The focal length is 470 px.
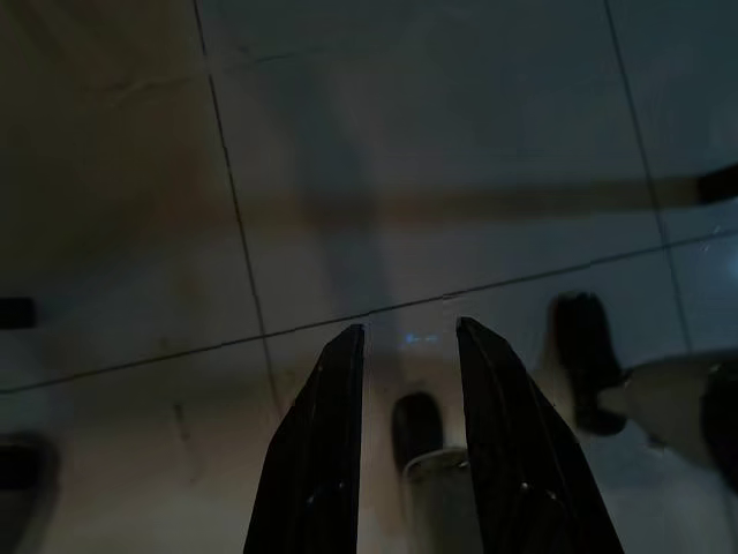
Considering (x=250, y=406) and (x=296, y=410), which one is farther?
(x=250, y=406)

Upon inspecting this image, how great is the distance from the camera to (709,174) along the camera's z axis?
0.666m

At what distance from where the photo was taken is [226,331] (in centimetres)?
64.7

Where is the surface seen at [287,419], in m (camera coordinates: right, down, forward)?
(-0.015, 0.025, 0.082)

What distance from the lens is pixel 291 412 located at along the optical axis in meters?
0.083

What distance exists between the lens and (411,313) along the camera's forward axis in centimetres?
64.8

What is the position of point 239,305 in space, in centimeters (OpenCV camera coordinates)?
(-18.4, 3.6, 65.1)

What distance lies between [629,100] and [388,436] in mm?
593

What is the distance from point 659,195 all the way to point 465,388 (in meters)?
0.695

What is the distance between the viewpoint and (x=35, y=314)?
700 millimetres

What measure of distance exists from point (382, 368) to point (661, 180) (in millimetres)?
478

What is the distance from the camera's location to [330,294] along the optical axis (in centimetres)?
65.1

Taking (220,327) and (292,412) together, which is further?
(220,327)

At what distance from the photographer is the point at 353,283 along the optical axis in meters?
0.652

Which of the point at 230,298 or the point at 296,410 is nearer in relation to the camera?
the point at 296,410

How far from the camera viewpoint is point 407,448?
0.639 metres

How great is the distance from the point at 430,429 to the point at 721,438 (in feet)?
1.179

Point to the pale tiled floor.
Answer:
[405,151]
